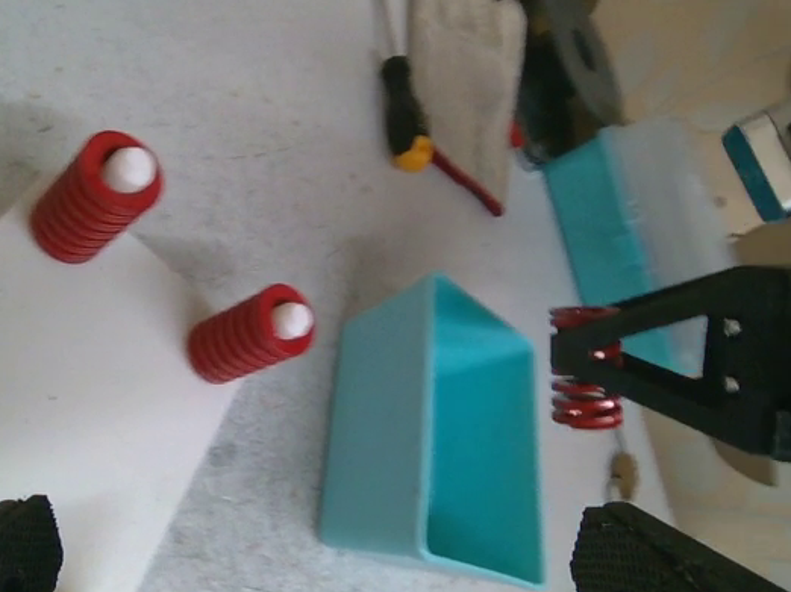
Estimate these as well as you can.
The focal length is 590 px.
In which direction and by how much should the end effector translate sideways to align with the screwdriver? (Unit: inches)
It comes to 2.3 inches to the right.
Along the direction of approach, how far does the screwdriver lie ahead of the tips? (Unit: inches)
Still 15.5 inches.
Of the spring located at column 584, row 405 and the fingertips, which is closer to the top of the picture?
The spring located at column 584, row 405 is nearer the top of the picture than the fingertips.
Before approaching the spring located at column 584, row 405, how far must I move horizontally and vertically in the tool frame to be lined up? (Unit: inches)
Move 4.1 inches to the right and 2.3 inches down.
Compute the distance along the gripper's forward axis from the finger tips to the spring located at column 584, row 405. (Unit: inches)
Still 5.0 inches.
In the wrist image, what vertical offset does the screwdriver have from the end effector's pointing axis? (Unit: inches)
0.9 inches up in the wrist view.
